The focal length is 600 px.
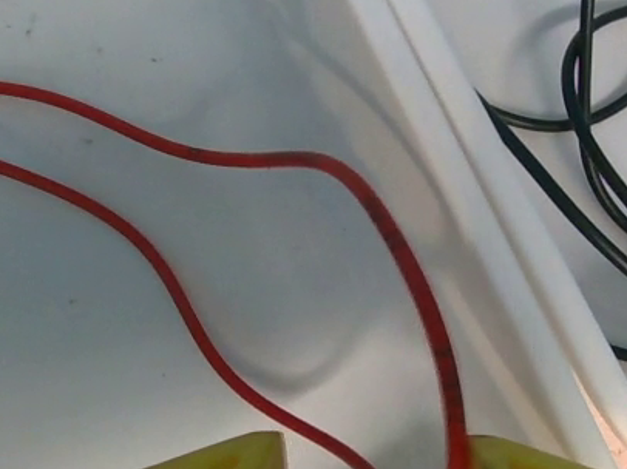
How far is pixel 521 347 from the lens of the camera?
8.8 centimetres

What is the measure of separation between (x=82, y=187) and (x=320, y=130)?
61 millimetres

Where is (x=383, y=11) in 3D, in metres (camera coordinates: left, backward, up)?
(-0.011, -0.093, 0.035)

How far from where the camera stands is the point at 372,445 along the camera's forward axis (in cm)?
14.5

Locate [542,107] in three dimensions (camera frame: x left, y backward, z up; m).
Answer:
(-0.061, -0.156, 0.034)

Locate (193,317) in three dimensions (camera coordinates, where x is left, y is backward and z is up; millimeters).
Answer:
(29, -149, -20)

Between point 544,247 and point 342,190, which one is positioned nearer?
point 544,247

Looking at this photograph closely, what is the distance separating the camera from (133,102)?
156 millimetres

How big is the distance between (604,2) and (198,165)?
0.119 metres

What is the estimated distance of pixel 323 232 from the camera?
0.492ft

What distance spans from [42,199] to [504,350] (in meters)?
0.117

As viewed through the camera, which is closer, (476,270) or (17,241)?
(476,270)

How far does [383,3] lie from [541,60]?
83mm

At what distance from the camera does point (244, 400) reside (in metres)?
0.147

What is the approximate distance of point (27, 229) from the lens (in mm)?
152

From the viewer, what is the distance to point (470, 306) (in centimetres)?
10.0

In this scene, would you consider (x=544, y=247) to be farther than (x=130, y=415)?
No

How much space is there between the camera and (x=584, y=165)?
150 millimetres

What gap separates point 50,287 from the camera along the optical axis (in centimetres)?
15.1

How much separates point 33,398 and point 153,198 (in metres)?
0.055

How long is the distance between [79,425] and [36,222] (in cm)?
5.0
